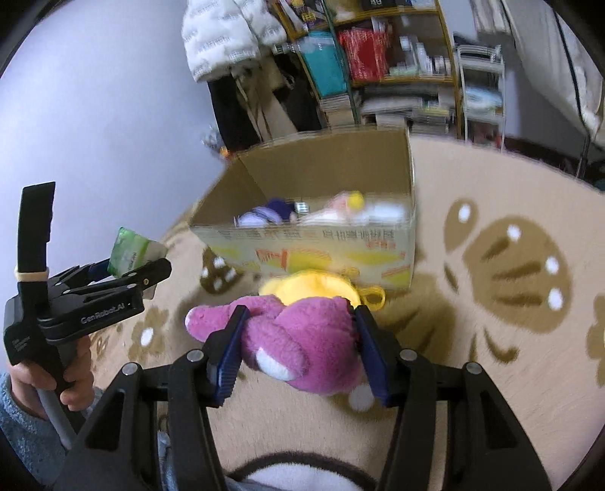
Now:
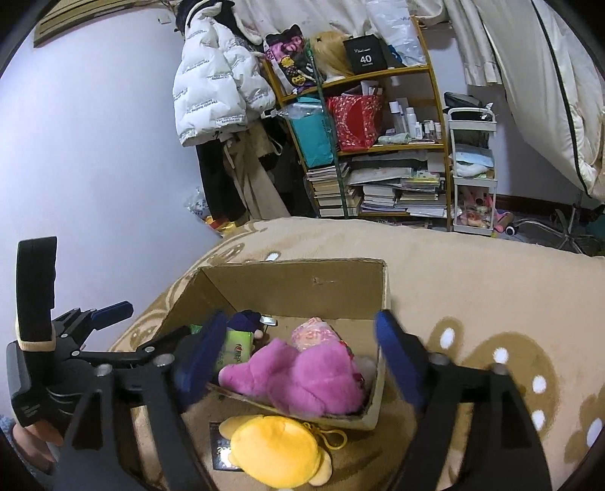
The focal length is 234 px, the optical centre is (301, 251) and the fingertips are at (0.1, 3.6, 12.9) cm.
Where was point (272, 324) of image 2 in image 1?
[305, 211]
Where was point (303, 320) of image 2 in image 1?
[334, 195]
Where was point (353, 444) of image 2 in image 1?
[392, 303]
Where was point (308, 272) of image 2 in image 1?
[339, 143]
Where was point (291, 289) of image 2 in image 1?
[322, 165]
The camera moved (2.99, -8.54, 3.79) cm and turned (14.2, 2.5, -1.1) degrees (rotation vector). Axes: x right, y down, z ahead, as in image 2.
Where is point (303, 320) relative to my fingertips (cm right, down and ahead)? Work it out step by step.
Match in image 1: (334, 195)
Lens distortion: small
With the camera's turn undone = (334, 195) rotated by (-14.2, -2.5, 1.1) degrees = (323, 255)
Parallax in y = 255 - 320 = -65 px
Pixels from centre = 255 - 251 = 4 px
Depth = (focal length × move down - pixels from centre × move ahead) / parallax = (234 × (-8.54) - 4 × 3.79) / (-65) = (-1998.36 - 15.16) / (-65) = -2013.52 / (-65) = 31.0 cm
Right of the camera ≈ 0.3 cm
Down from the camera ≈ 9.6 cm
From the fingertips = (right, down, depth) - fingertips = (0.3, 9.6, 31.0) - (0.1, 3.6, 12.9) = (0.2, 6.0, 18.1) cm
Between the fingers? no
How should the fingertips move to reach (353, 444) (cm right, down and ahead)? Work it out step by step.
Match in image 1: (392, 303)
Lens distortion: too large to triangulate
Depth by eye ≈ 17.1 cm
Right of the camera ≈ 5.3 cm
Down from the camera ≈ 19.5 cm
From the fingertips = (right, down, depth) - fingertips = (5.3, 19.5, 17.1) - (0.1, 3.6, 12.9) = (5.2, 15.9, 4.2) cm
Between the fingers? no
